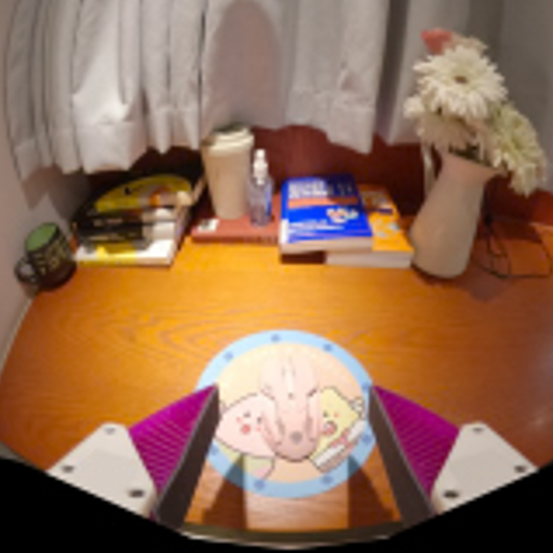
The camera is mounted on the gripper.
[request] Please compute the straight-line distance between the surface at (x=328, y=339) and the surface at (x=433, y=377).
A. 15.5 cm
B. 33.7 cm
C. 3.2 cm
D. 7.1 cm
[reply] A
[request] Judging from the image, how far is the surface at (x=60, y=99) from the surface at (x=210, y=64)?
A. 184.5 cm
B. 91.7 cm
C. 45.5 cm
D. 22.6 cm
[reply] D
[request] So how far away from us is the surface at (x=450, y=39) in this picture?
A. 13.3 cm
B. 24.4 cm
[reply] B
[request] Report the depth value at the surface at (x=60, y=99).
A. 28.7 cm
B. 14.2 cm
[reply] A
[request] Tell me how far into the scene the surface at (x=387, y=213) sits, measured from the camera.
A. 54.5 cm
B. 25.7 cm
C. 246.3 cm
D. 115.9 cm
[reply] A
